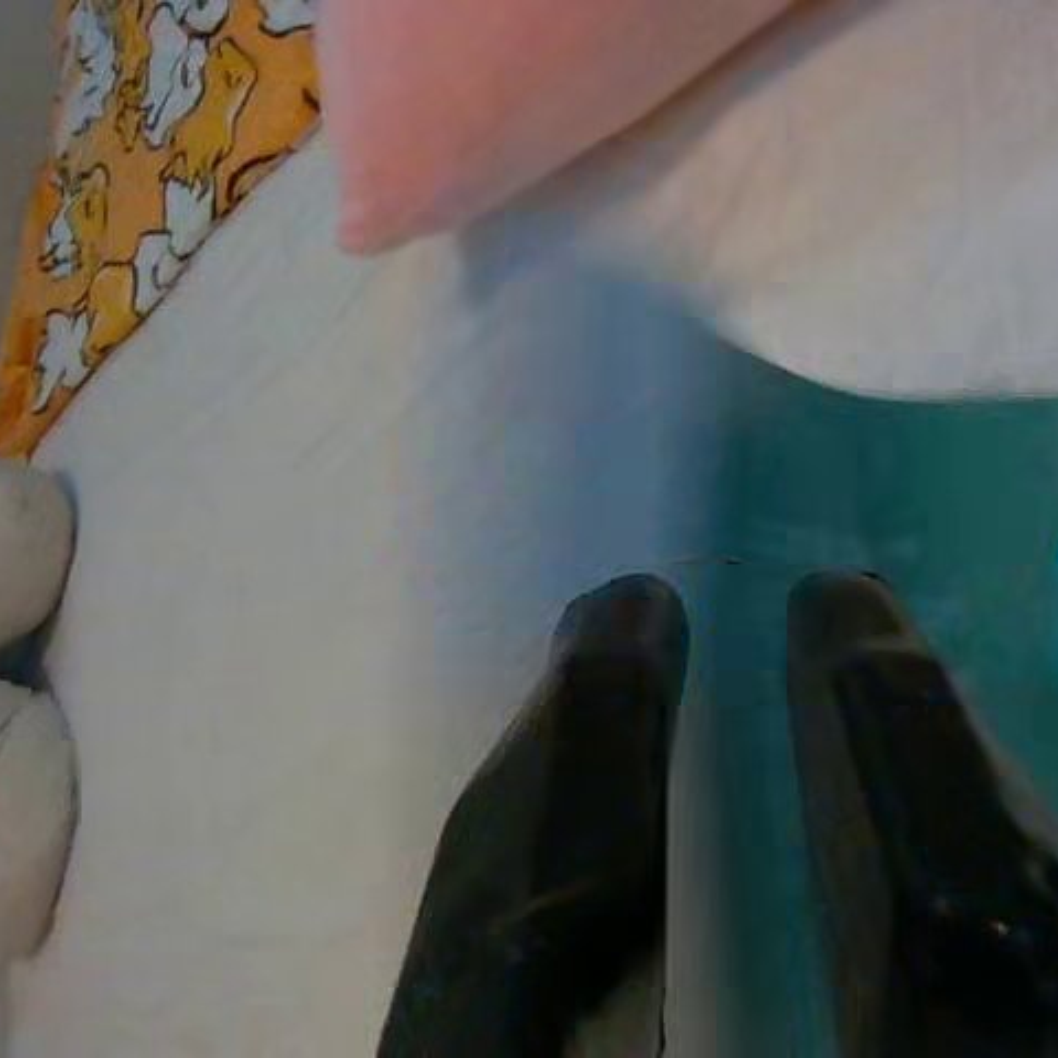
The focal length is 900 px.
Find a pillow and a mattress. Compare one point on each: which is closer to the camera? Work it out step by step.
Pillow: at (7, 750), depth ≈ 85.7 cm
Mattress: at (918, 197), depth ≈ 31.7 cm
Comparison: 31.7 < 85.7
Answer: mattress
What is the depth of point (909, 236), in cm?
31.8
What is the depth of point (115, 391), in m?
0.899
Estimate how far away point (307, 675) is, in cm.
57.9
